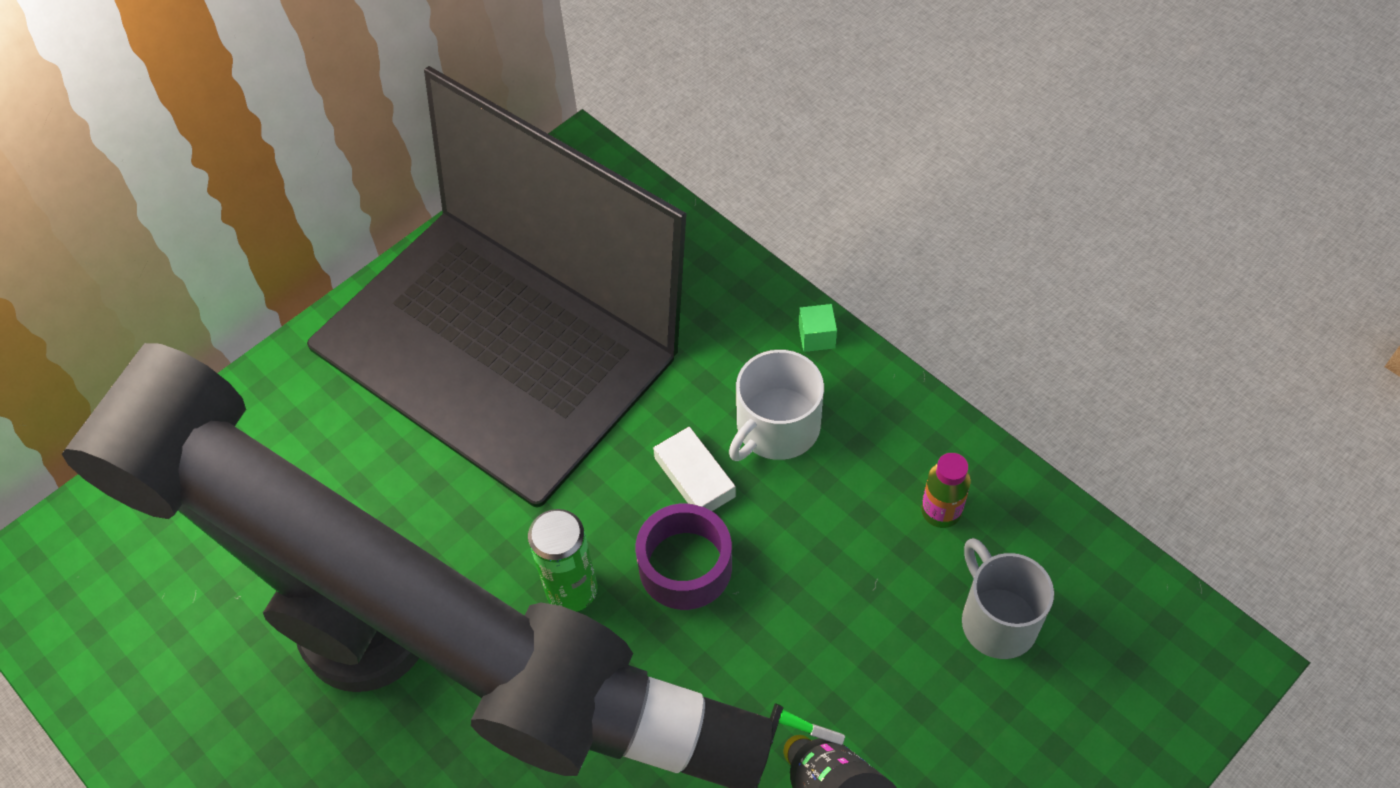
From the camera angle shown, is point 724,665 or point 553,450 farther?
point 553,450

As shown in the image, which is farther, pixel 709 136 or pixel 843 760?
pixel 709 136

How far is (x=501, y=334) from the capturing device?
5.077ft

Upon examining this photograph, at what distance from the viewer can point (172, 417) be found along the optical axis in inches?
42.32

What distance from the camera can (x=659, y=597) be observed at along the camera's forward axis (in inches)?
53.82

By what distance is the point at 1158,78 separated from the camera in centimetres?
285.3

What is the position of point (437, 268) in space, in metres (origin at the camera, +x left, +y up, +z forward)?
(0.308, 0.147, 1.599)

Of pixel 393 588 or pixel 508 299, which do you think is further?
pixel 508 299

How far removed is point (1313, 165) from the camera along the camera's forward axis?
8.906 feet

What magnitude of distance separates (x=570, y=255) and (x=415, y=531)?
0.35 meters

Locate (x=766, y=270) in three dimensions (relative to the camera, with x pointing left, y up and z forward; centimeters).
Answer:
(-7.8, 14.5, 159.7)

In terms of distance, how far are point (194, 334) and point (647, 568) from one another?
0.59 metres

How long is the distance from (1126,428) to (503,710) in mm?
1631

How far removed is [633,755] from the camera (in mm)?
1118

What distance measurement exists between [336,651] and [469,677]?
0.737 feet

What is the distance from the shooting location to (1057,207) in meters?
2.68

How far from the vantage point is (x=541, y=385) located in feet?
4.95
